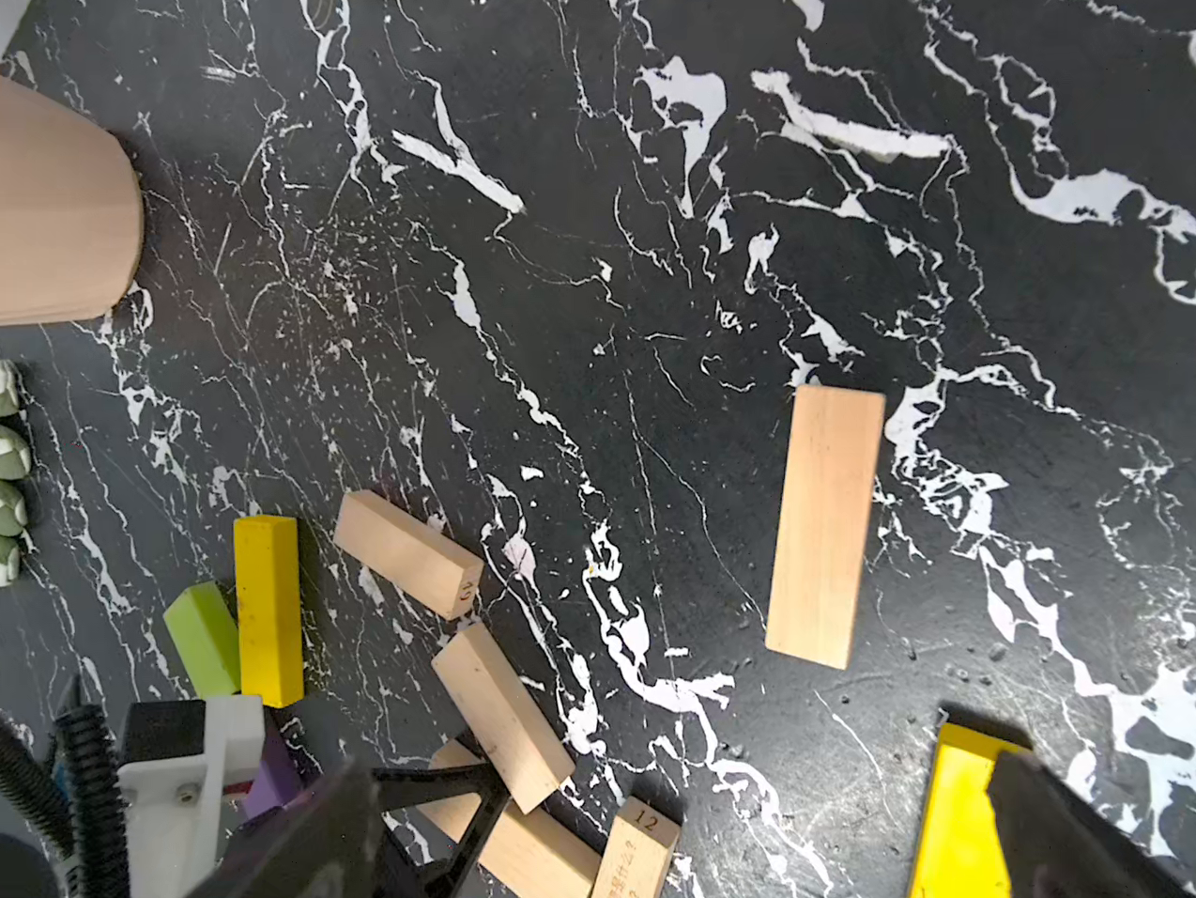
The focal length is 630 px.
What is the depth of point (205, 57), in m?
0.337
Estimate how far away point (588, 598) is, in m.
0.271
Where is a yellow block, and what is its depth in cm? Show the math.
Location: (263, 534)
Edges: (264, 515), (272, 705)
Apparent size = √((272 − 264)² + (705 − 515)²) = 190 px
Physical size ≈ 9.3 cm
Depth = focal length × physical size ÷ apparent size = 630 × 9.3 ÷ 190 = 30.8 cm
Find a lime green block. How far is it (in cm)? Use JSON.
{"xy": [201, 624], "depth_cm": 34.2}
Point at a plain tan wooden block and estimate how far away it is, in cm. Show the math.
Location: (833, 452)
Edges: (805, 659), (841, 389)
Apparent size = √((841 − 805)² + (659 − 389)²) = 272 px
Physical size ≈ 8.9 cm
Depth = focal length × physical size ÷ apparent size = 630 × 8.9 ÷ 272 = 20.6 cm
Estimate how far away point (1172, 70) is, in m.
0.187
